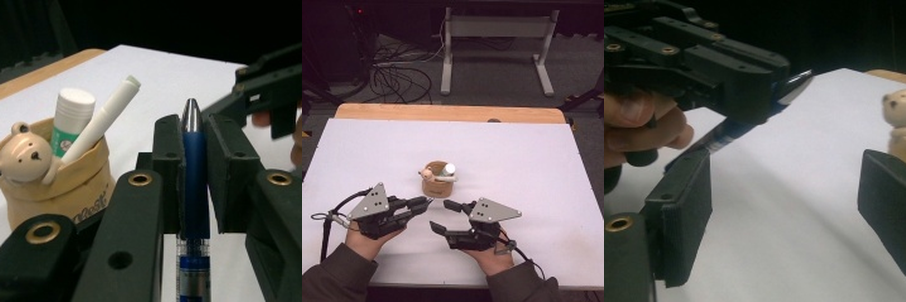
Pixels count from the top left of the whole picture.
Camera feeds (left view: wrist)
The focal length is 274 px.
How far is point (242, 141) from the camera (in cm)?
8.6
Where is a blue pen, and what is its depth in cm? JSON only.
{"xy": [194, 170], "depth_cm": 9.6}
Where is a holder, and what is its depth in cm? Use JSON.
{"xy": [64, 189], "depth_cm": 17.8}
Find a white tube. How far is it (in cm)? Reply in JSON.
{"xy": [73, 111], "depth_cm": 18.8}
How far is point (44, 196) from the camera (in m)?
0.172
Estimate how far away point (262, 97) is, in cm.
17.3
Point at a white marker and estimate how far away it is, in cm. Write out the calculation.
Location: (105, 118)
Edge pixels: (67, 164), (136, 79)
Size in the image = √((136 - 67)² + (164 - 79)²) = 109 px
Real size ≈ 7.1 cm
Distance = focal length × real size / size in the image = 274 × 7.1 / 109 = 17.8 cm
